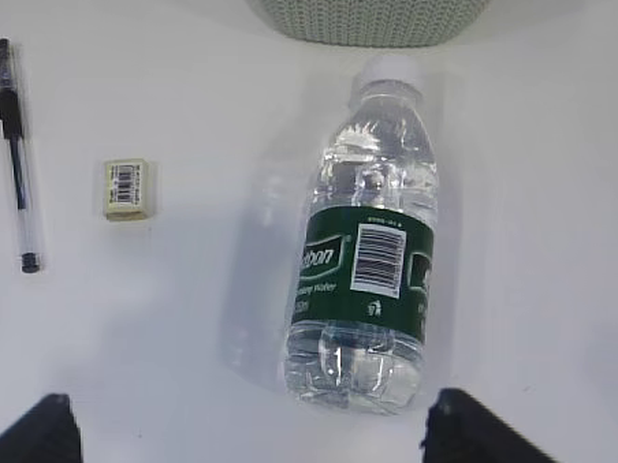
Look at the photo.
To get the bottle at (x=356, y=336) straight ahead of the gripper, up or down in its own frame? Down
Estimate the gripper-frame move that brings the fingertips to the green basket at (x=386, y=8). 7.6 centimetres right, then 5.2 centimetres up, then 27.0 centimetres forward
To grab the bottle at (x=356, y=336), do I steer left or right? Right
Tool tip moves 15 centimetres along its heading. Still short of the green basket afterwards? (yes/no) Yes
